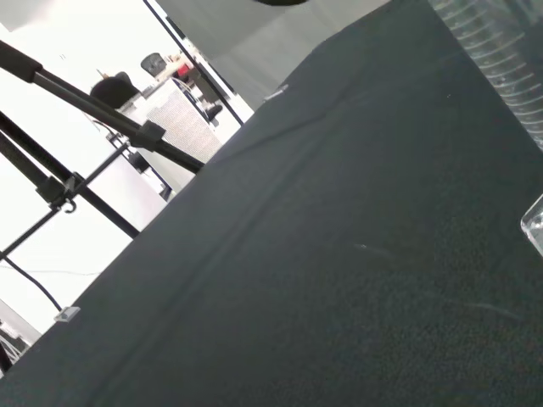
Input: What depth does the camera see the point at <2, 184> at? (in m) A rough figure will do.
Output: 2.36 meters
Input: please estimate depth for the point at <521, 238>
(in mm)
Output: 208 millimeters
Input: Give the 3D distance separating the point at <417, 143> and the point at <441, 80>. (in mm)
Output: 89 millimeters
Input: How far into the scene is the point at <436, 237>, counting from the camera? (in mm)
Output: 244 millimeters
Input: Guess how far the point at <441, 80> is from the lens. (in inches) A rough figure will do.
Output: 16 inches
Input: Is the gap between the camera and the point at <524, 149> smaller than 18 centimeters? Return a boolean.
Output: false
